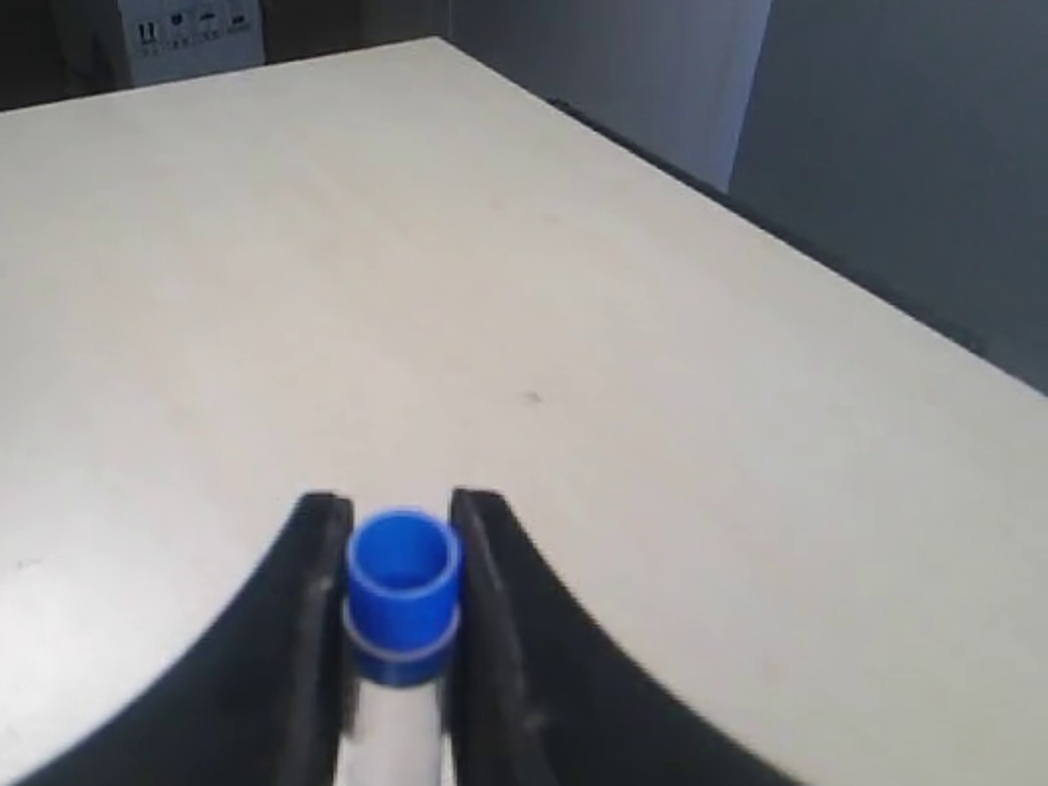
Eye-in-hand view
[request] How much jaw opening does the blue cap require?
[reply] ~11 mm
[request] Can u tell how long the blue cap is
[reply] ~17 mm
